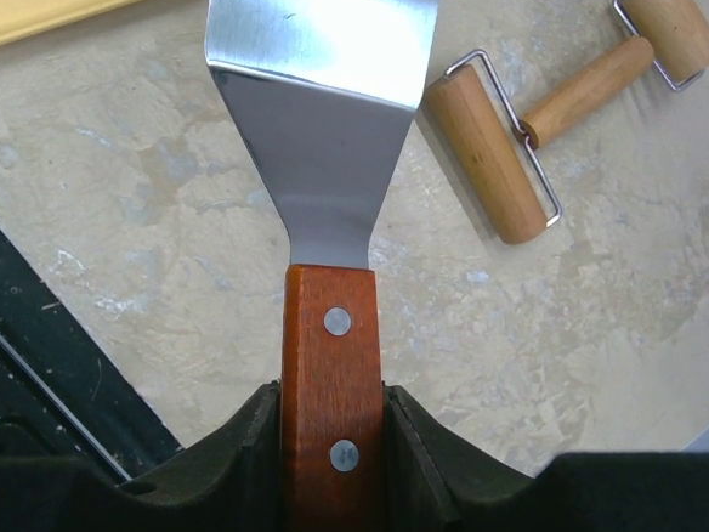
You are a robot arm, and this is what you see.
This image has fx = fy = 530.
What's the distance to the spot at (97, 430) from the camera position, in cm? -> 29.3 cm.
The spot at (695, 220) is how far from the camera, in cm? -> 39.5 cm.
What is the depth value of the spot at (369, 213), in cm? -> 14.8 cm.
